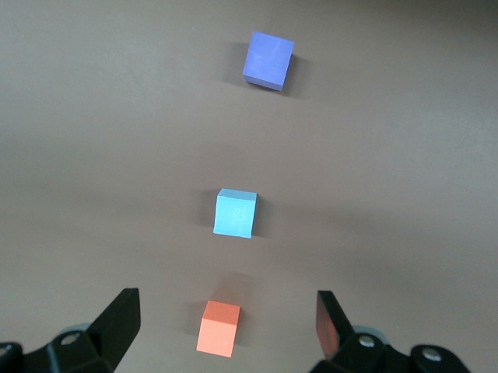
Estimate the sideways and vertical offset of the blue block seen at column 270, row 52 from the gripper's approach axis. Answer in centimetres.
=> To center the blue block seen at column 270, row 52 on the tool axis, the gripper moves 4.1 centimetres right and 21.8 centimetres up.
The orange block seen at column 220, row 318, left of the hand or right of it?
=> Relative to my fingers, the orange block seen at column 220, row 318 is on my left.
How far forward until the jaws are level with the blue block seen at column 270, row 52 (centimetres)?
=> For the fingertips to be even with the blue block seen at column 270, row 52, the arm must advance 28.1 centimetres.
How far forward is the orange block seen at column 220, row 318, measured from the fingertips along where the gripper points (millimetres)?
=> The approach depth from the fingertips to the orange block seen at column 220, row 318 is about 331 millimetres.
